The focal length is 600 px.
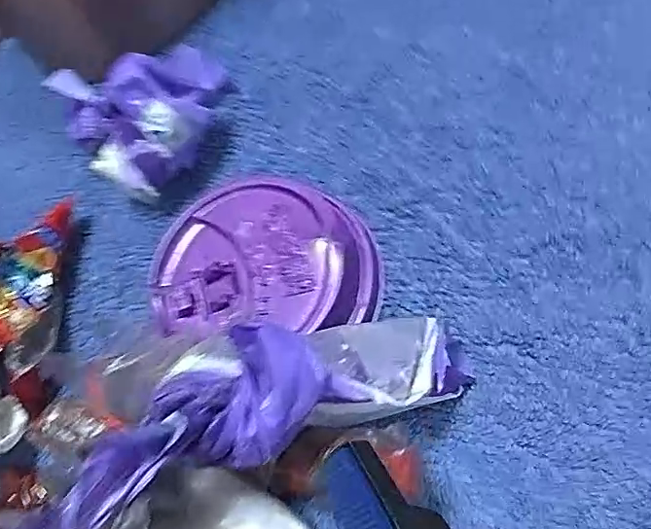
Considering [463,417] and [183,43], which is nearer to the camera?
[463,417]

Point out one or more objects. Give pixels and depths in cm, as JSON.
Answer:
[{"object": "purple lid", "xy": [262, 256], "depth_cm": 19.5}]

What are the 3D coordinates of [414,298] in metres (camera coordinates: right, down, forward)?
(0.029, 0.010, 0.192)

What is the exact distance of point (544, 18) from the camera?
0.220 m

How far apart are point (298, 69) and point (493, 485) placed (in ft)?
0.599

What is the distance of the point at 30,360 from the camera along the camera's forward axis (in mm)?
215

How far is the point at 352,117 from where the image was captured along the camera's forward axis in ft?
0.759

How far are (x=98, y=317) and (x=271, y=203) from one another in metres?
0.091

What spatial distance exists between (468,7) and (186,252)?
157mm

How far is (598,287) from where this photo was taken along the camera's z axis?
0.173 m

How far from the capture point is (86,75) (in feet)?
0.989

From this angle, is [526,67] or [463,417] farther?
[526,67]

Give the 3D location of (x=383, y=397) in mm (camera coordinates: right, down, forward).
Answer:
(16, 34, 157)

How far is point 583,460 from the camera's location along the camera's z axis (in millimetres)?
154

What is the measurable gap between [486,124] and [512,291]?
6.4 centimetres

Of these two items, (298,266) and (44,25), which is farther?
(44,25)

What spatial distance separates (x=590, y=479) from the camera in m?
0.151

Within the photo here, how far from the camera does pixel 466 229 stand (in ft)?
0.642
